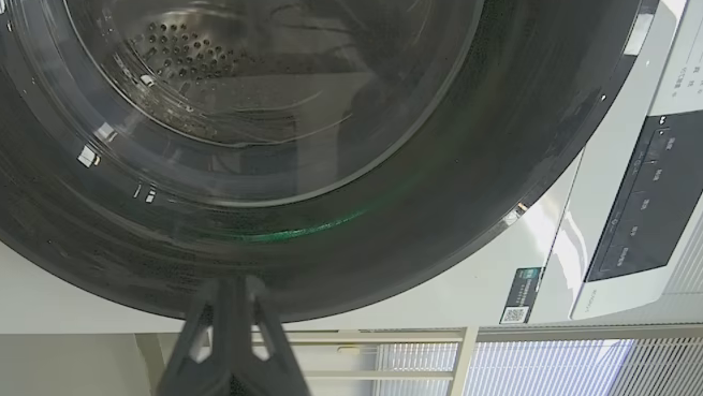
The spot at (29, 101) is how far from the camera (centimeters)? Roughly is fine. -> 31 centimeters
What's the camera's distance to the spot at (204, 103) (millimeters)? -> 371 millimeters
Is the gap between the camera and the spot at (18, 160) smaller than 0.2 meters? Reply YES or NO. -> NO
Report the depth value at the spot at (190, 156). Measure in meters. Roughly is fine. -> 0.37 meters
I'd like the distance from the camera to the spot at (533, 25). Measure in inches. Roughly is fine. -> 13 inches
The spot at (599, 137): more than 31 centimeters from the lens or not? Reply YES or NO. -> YES
